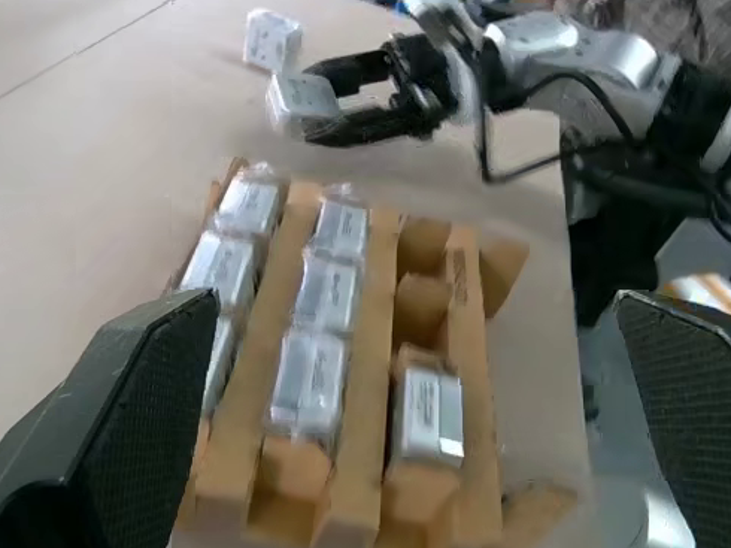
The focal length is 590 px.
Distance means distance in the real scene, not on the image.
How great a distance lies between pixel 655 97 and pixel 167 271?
0.29 metres

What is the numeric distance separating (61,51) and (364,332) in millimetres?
312

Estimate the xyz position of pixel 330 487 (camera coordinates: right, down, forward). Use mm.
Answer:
(-12, 70, 193)

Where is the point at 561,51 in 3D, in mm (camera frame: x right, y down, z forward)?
(116, -131, 345)

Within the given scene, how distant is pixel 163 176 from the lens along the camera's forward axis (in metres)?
0.33

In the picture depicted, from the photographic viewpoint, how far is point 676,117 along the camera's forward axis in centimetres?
34.3

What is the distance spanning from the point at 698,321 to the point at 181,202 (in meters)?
0.28

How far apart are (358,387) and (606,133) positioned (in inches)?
9.94

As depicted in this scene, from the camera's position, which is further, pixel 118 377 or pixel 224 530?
pixel 224 530

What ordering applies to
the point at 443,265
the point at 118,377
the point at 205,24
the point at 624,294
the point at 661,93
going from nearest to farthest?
the point at 118,377, the point at 624,294, the point at 443,265, the point at 661,93, the point at 205,24

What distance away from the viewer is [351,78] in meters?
0.39

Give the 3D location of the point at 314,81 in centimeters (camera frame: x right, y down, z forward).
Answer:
(-3.3, -12.2, 37.1)

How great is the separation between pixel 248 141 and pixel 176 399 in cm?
31.3

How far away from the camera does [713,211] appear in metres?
0.38

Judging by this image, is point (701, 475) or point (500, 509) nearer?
point (701, 475)

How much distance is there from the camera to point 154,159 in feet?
1.10

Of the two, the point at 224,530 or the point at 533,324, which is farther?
the point at 533,324

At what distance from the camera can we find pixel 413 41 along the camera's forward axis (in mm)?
364

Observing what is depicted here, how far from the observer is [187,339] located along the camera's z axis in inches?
3.39

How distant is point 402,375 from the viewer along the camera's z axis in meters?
0.22

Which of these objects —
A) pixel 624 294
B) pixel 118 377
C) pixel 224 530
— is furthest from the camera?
pixel 224 530

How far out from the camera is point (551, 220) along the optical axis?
15.92 inches

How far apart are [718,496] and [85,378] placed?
0.08 meters
